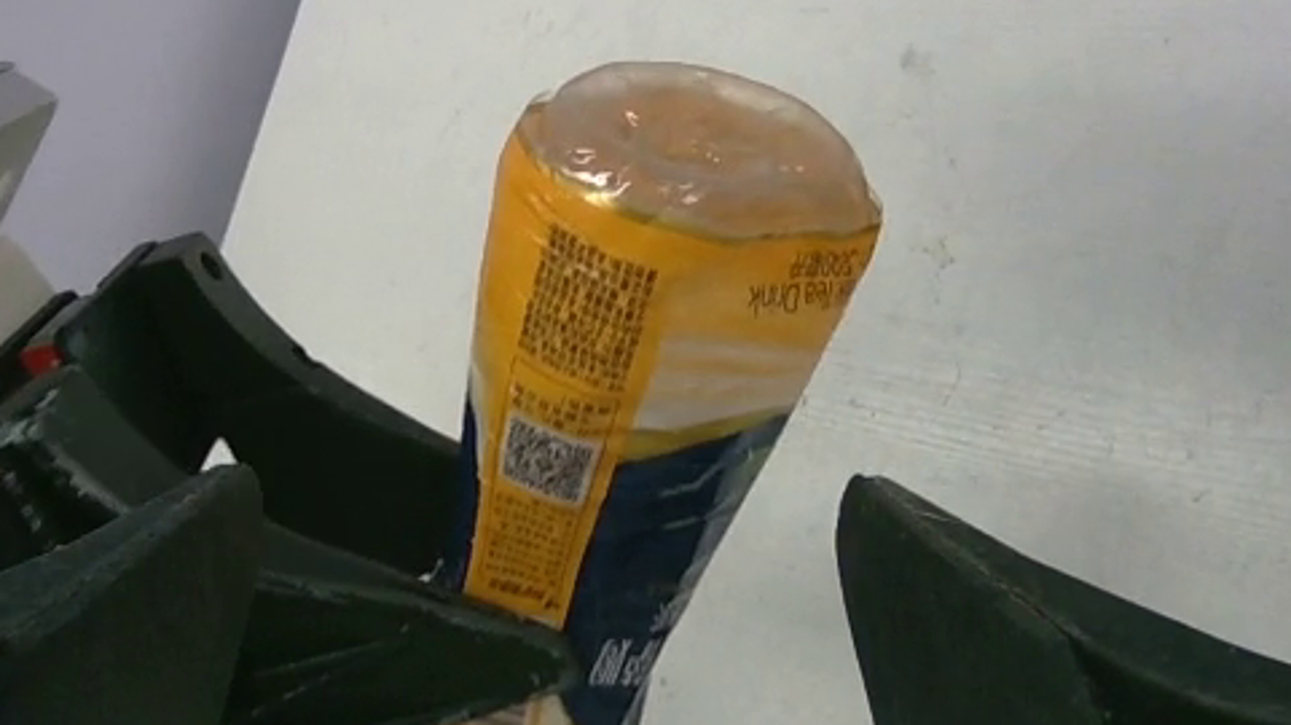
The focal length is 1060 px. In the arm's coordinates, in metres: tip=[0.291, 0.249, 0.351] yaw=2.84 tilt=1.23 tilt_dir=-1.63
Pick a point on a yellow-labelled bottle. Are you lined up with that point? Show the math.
Yellow-labelled bottle: pixel (685, 221)
Spot straight below the gripper: (1045, 608)
Error right in the image ≈ 0.015 m (measured in the arm's xy plane; from this camera angle, the point appears left of the landing spot)
Error up in the image ≈ 0.042 m
Image right, in the arm's axes = (cos(yaw), sin(yaw)) = (cos(2.84), sin(2.84)) = (-0.955, 0.297)
Image up, in the arm's axes = (-sin(yaw), cos(yaw)) = (-0.297, -0.955)
Move = error right × image right + error up × image up = 0.015 × (-0.955, 0.297) + 0.042 × (-0.297, -0.955) = (-0.027, -0.036) m
Target = tip + move = (0.291, 0.249) + (-0.027, -0.036) = (0.264, 0.213) m
Length of the move = √((-0.027)² + (-0.036)²) = 0.045 m
Lined up (within 0.02 m)? 0.045 ≥ 0.02, so no
